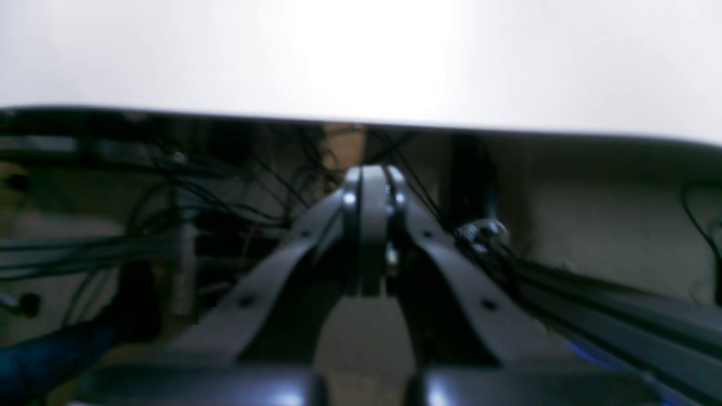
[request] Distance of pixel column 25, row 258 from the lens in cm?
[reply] About 48.8 centimeters
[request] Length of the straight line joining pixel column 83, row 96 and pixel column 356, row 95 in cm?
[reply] About 17.8 centimeters
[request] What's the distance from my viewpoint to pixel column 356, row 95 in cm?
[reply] About 17.4 centimeters
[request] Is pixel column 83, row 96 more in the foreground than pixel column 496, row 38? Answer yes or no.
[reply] No
